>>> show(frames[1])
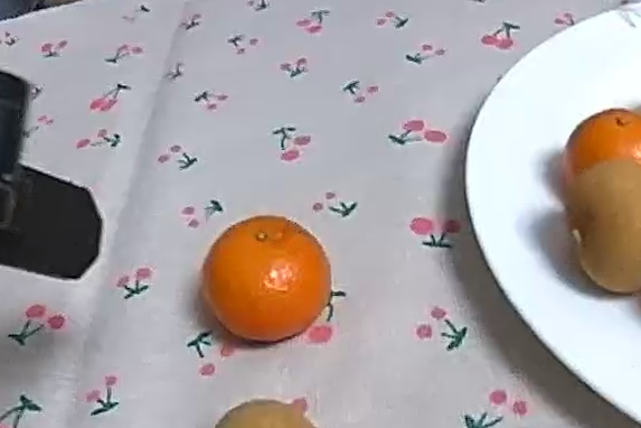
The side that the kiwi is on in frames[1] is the right.
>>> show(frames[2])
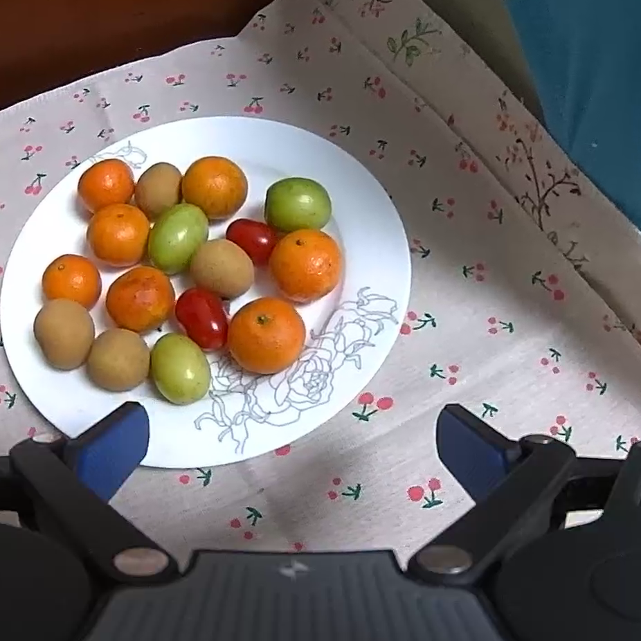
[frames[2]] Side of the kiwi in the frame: left.
